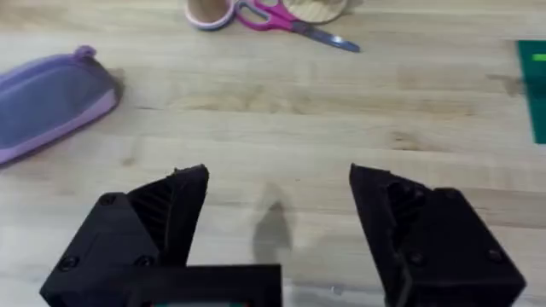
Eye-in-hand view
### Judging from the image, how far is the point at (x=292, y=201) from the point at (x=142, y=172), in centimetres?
About 21.1 centimetres.

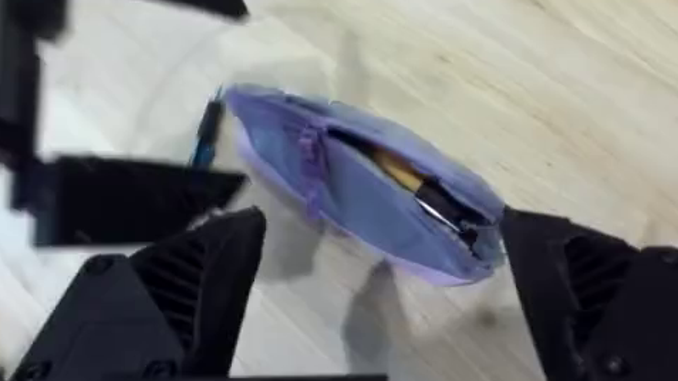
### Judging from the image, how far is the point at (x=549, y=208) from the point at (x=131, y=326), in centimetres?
About 32.2 centimetres.

